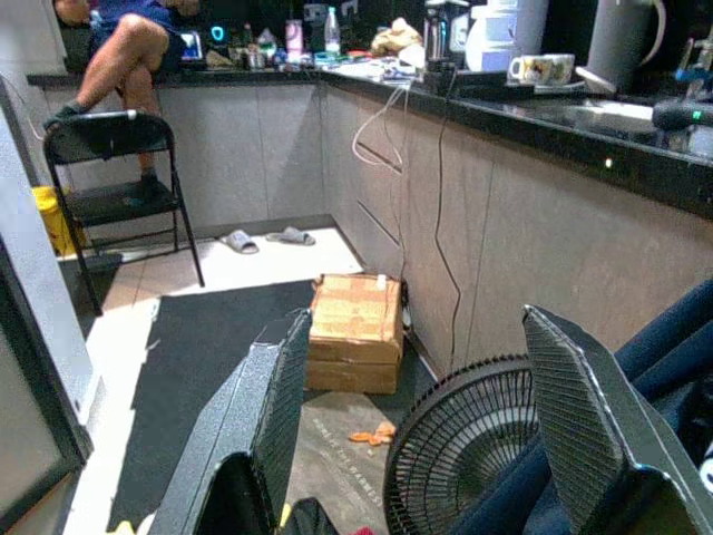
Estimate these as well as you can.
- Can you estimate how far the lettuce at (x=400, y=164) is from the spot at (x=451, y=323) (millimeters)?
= Lettuce not found
